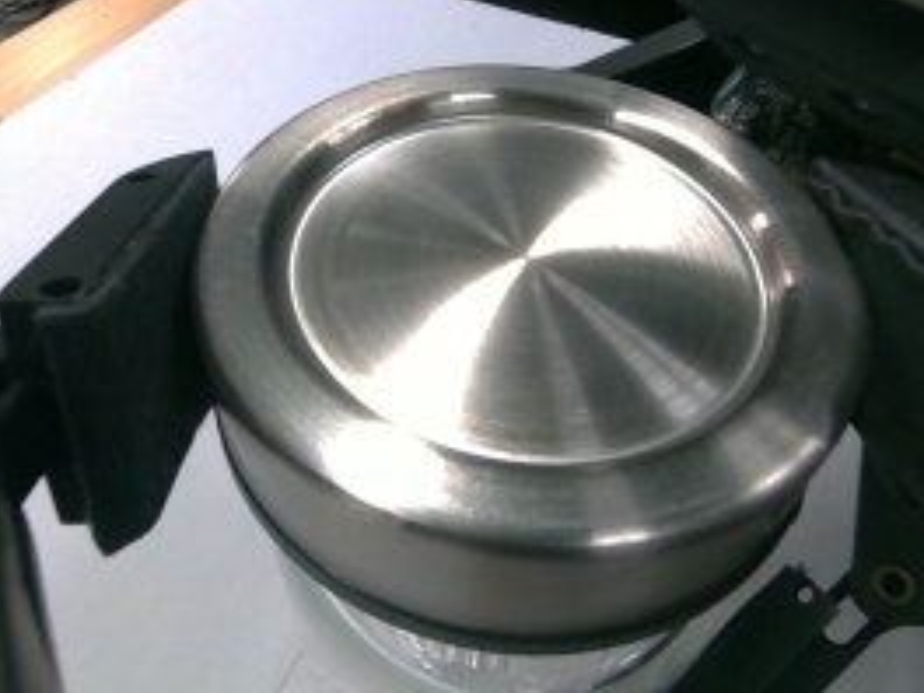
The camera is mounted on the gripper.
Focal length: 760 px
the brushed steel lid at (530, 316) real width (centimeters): 6.8
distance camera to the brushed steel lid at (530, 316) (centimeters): 8.3
